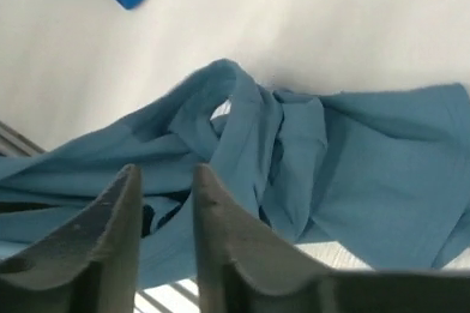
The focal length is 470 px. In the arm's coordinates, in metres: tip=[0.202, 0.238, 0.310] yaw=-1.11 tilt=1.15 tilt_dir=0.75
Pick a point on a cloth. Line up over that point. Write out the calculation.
Cloth: at (374, 173)
Spot straight below the gripper: (346, 190)
Gap right in the image ≈ 0.021 m
Gap up in the image ≈ 0.013 m
Image right, in the arm's axes = (cos(yaw), sin(yaw)) = (cos(-1.11), sin(-1.11)) = (0.445, -0.896)
Image up, in the arm's axes = (-sin(yaw), cos(yaw)) = (0.896, 0.445)
Move = gap right * image right + gap up * image up = 0.021 * (0.445, -0.896) + 0.013 * (0.896, 0.445) = (0.021, -0.013) m
Target = tip + move = (0.202, 0.238) + (0.021, -0.013) = (0.223, 0.225) m
Distance to move = sqrt(0.021^2 + (-0.013)^2) = 0.025 m
Lined up before moving (within 0.02 m)? 0.025 >= 0.02, so no
